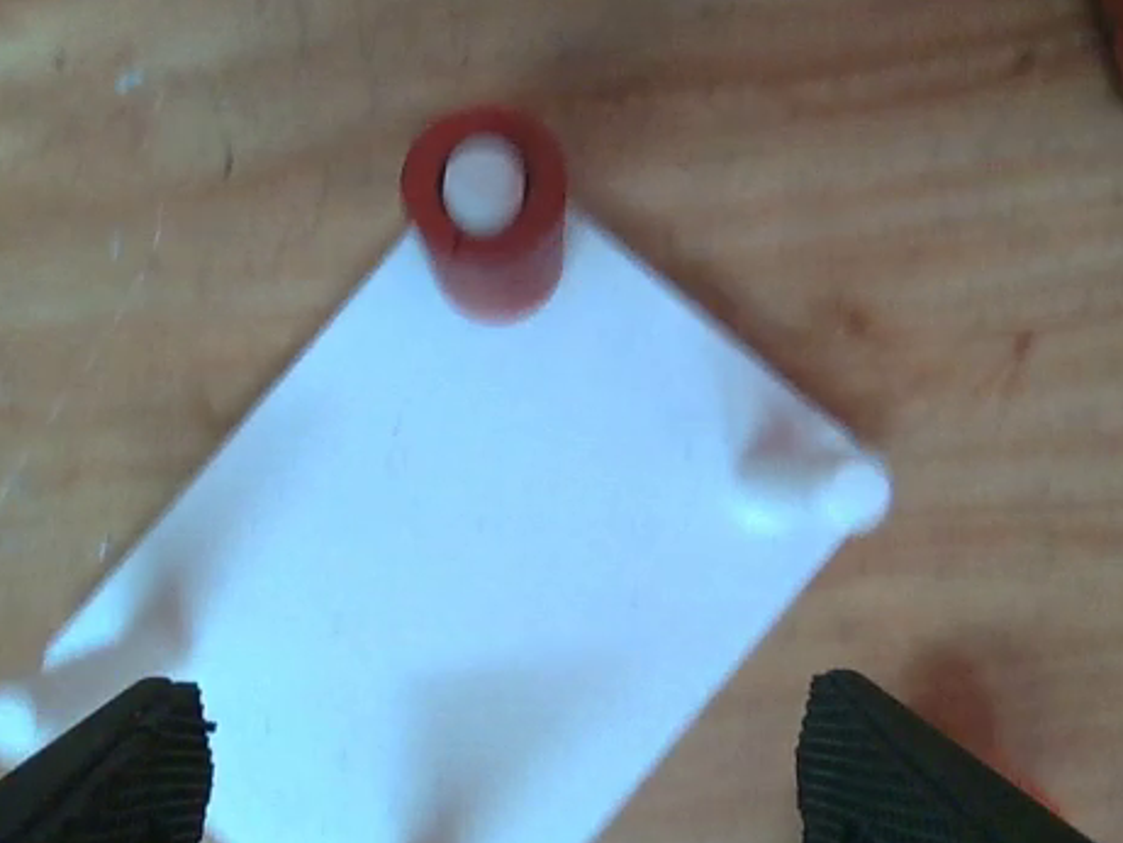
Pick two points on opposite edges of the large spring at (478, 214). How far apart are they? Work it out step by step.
Physical size ≈ 2.7 cm
Edges: (408, 214), (563, 214)
Size in the image = 563 - 408 = 155 px
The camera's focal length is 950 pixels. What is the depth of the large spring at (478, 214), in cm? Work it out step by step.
Depth = focal length * physical size / size in the image = 950 * 2.7 / 155 = 16.5 cm
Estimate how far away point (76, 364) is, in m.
0.236
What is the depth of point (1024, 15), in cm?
23.4
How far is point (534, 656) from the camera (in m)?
0.210
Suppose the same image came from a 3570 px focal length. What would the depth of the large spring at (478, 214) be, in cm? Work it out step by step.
Depth = focal length * physical size / size in the image = 3570 * 2.7 / 155 = 62.2 cm
